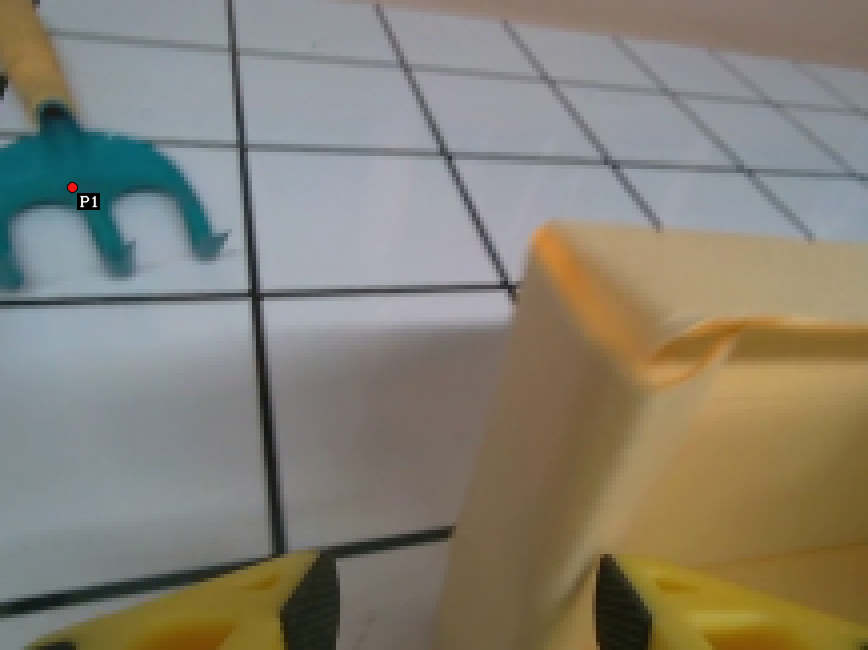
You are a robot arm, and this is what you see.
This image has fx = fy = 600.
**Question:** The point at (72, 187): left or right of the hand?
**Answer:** Left, I think.

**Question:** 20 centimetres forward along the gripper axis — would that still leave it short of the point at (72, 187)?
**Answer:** No.

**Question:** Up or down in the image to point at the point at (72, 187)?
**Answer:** Shift up.

